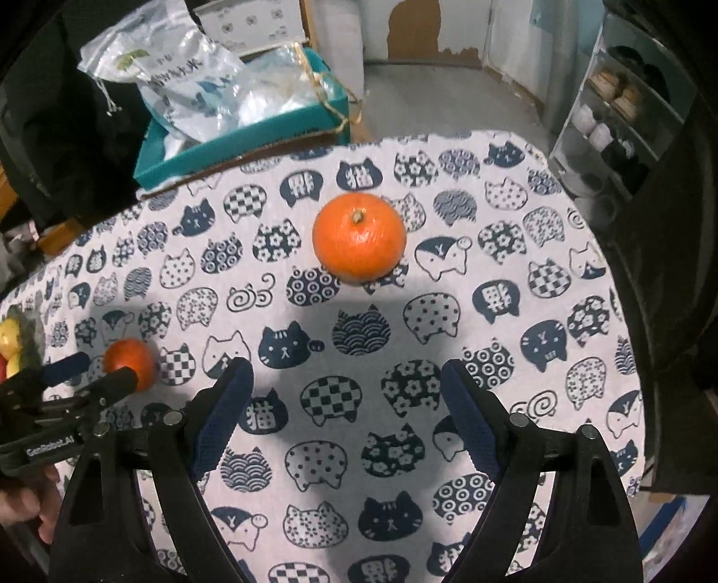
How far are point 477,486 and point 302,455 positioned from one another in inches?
4.80

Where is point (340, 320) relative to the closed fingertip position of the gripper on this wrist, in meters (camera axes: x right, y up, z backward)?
(-0.006, 0.015, -0.070)

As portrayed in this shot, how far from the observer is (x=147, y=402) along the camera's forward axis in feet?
0.581

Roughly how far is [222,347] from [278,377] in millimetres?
51

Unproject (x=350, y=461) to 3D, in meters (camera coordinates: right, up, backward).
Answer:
(0.002, -0.112, -0.157)

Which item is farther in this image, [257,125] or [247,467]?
[257,125]

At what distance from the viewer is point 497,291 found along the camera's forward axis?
189 mm

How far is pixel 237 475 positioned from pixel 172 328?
0.431 feet

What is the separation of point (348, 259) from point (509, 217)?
15.0 centimetres

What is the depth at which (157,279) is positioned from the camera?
21.9 centimetres

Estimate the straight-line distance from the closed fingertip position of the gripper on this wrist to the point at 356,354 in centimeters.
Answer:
6.0

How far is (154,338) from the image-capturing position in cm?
19.9

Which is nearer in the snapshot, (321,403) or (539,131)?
(321,403)

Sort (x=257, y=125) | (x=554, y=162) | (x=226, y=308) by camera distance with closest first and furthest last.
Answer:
(x=226, y=308) → (x=257, y=125) → (x=554, y=162)

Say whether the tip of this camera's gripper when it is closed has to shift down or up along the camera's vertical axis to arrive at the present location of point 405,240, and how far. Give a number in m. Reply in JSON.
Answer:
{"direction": "up", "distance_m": 0.070}

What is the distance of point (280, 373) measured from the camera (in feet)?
0.613

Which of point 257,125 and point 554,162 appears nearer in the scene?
point 257,125

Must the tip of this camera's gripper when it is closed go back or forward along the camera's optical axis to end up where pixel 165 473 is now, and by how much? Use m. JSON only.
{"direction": "back", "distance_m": 0.081}

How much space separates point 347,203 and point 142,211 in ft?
0.761

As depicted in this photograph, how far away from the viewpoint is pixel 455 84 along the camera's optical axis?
3.306ft

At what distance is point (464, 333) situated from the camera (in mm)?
183

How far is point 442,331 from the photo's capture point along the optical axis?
0.187 metres

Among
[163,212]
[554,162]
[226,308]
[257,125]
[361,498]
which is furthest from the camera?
[554,162]

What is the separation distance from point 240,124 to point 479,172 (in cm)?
33.9

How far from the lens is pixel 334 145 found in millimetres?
394

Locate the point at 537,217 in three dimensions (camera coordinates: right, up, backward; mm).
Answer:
(167, 64, -196)

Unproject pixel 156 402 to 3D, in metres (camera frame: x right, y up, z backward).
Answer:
(-0.160, -0.094, -0.178)
